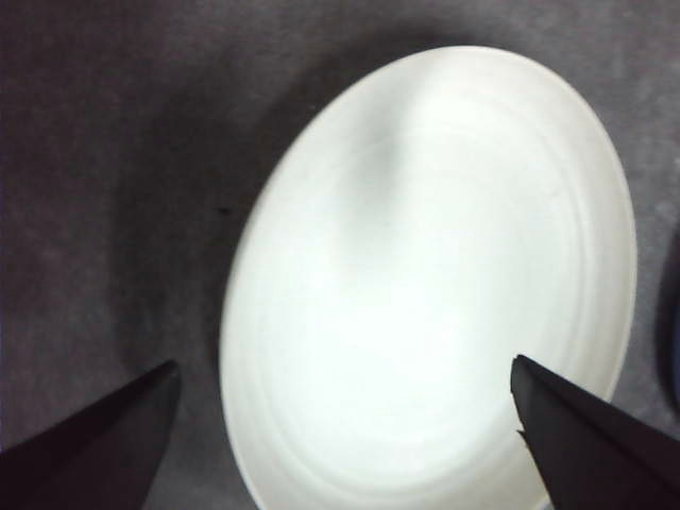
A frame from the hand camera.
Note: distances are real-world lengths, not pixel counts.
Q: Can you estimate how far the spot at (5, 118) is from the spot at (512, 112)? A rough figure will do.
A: They're about 179 millimetres apart.
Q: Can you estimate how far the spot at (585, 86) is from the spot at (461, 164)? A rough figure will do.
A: They're about 91 millimetres apart.
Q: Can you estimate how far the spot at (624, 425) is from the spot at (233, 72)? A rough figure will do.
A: They're about 146 millimetres apart.
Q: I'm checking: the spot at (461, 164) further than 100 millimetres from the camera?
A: yes
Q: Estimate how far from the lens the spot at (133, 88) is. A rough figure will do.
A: The depth is 146 millimetres.
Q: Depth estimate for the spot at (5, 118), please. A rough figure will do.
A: It's roughly 132 millimetres from the lens.
